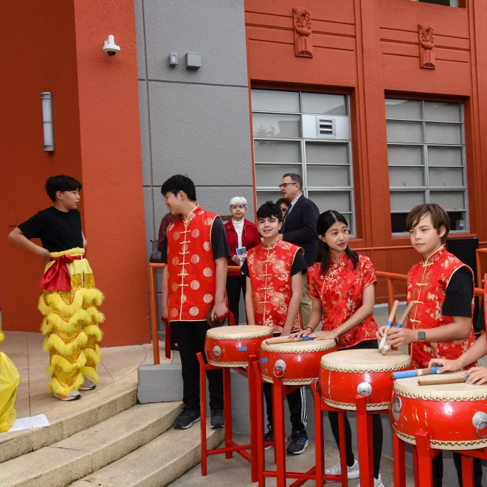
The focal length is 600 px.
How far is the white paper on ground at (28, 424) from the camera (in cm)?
385.9
